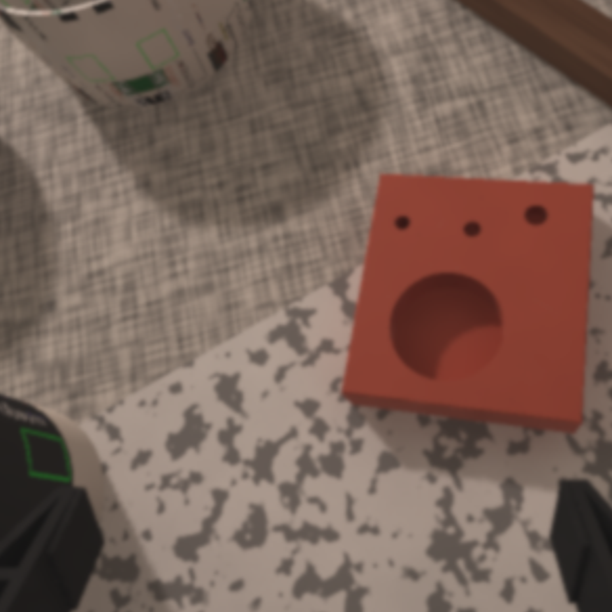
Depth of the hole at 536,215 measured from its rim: 0.5 cm
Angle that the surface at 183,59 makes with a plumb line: 6 degrees
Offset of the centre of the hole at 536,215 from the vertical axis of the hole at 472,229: 1.8 cm
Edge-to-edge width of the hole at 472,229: 0.5 cm
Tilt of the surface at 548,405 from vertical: 89 degrees
